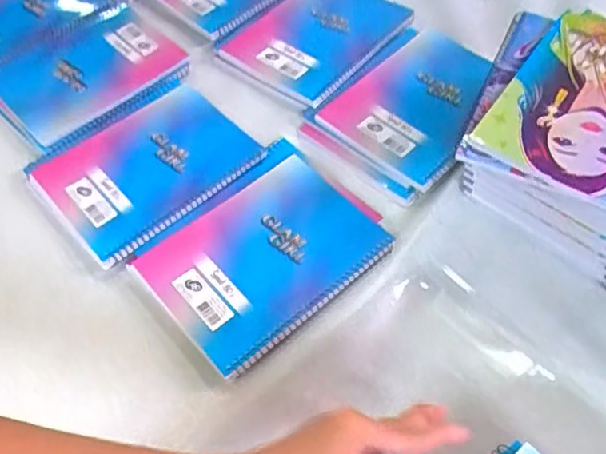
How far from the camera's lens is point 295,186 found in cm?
60.1

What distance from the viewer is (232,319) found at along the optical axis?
51.9 cm

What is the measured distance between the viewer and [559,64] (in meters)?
0.545

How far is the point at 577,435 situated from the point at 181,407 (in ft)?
1.044

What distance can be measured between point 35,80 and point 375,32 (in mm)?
418

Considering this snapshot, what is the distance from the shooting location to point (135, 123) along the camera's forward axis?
2.146 ft

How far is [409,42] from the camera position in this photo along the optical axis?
718 millimetres

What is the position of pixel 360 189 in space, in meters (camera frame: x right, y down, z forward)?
(0.059, -0.038, 0.606)

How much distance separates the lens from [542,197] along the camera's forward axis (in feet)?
1.688

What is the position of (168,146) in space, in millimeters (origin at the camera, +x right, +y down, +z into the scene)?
(-142, -85, 632)

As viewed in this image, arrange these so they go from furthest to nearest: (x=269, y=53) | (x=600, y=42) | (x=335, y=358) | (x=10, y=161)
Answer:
(x=269, y=53), (x=10, y=161), (x=600, y=42), (x=335, y=358)

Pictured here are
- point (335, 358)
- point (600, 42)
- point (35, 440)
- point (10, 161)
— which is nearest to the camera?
point (35, 440)

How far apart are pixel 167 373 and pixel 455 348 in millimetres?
247

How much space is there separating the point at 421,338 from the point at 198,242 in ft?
0.716

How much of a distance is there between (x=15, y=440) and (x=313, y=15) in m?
0.599

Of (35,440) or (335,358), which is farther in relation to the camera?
(335,358)

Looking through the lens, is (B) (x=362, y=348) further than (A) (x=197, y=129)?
No

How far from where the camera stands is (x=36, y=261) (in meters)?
0.569

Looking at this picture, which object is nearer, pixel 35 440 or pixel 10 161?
pixel 35 440

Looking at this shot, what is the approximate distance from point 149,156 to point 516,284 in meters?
0.377

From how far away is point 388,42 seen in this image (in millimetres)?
726

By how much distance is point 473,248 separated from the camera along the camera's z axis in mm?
570

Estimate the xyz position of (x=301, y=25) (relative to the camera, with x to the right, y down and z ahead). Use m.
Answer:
(-0.002, -0.250, 0.744)
